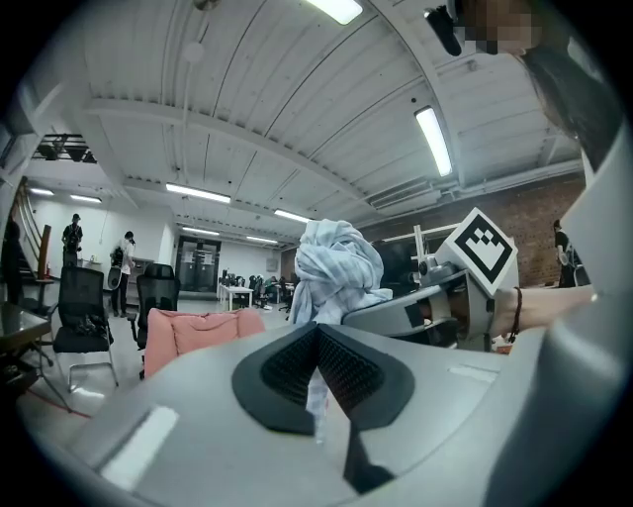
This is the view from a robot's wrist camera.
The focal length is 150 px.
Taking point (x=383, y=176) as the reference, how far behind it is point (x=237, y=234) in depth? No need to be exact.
Roughly 2.3 metres farther from the camera.
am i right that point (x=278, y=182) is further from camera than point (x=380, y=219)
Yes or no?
No
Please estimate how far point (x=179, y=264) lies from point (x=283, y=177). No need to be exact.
Looks like 4.8 metres.
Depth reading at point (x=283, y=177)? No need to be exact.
It's about 2.6 metres away.
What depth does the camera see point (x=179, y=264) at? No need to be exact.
Depth: 4.1 metres.
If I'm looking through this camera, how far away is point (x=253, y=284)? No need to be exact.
Close to 4.1 metres.
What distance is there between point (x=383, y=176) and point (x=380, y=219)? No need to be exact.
Approximately 1.5 metres.
